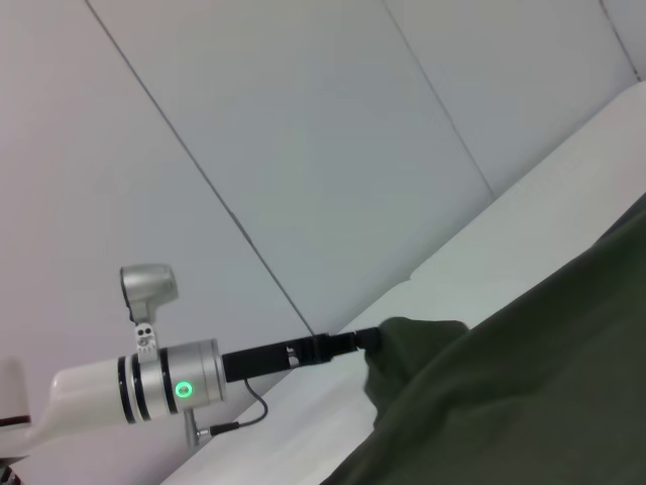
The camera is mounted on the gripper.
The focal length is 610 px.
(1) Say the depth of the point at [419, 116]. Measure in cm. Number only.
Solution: 96.8
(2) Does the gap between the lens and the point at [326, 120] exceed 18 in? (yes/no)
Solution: yes
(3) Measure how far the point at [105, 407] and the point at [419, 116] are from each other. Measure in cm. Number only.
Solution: 66.0
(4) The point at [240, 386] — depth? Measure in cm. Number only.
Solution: 84.2
